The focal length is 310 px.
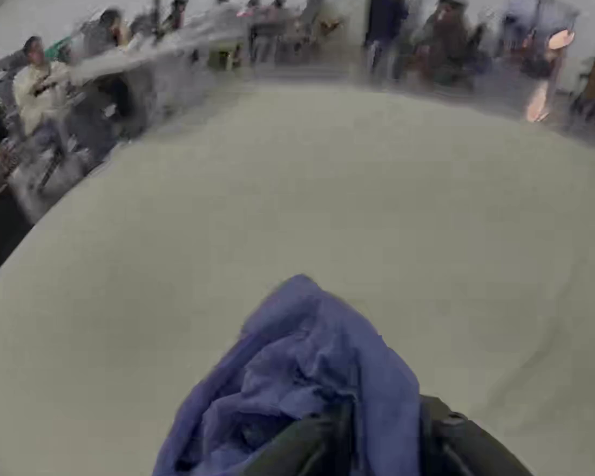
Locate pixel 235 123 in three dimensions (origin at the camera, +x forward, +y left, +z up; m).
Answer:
(0.930, 0.208, 0.355)

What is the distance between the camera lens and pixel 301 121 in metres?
0.911

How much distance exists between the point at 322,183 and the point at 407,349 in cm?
38.9

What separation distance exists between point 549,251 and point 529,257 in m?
0.062

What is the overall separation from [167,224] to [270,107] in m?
0.665

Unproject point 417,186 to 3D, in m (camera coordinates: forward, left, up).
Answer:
(0.600, -0.245, 0.112)

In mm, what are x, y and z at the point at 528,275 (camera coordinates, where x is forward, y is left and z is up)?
(391, -366, -56)

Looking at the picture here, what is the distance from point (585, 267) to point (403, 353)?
16.53 inches

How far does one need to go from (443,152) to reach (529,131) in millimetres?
625

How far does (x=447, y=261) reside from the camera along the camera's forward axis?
43.2 cm

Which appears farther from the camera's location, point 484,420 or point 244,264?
point 244,264

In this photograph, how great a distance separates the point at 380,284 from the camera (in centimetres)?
40.8

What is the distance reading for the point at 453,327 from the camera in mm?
341

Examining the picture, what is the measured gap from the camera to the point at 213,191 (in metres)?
0.622

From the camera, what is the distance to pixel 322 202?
566 millimetres

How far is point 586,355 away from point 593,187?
70.8 centimetres

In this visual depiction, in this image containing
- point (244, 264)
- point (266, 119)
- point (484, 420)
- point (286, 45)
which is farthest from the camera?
point (286, 45)

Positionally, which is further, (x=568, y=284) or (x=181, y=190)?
(x=181, y=190)

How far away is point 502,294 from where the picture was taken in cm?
37.0

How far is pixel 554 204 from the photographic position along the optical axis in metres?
0.546

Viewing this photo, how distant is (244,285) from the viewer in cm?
42.7

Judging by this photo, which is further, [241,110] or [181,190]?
[241,110]

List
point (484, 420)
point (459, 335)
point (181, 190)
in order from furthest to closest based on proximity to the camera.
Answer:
point (181, 190)
point (459, 335)
point (484, 420)
